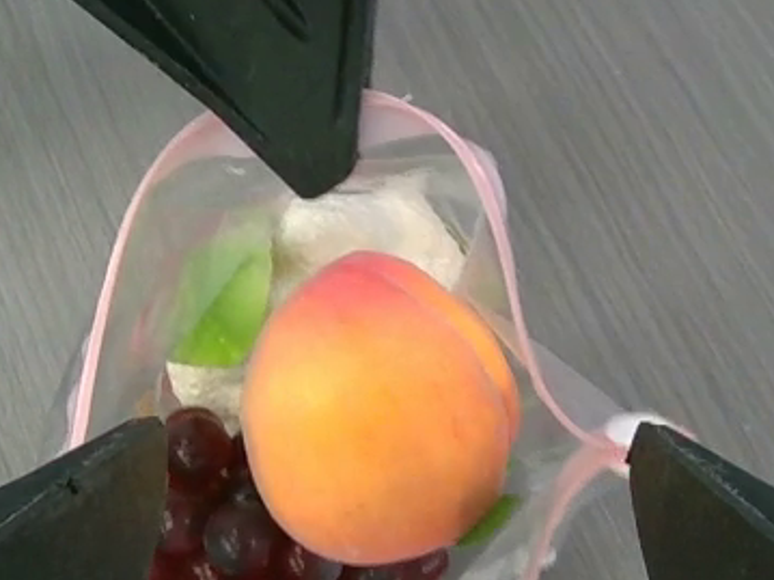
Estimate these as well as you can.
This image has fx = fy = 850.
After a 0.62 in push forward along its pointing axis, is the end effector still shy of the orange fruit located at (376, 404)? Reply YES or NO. YES
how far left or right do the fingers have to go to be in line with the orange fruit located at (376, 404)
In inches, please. left by 0.2
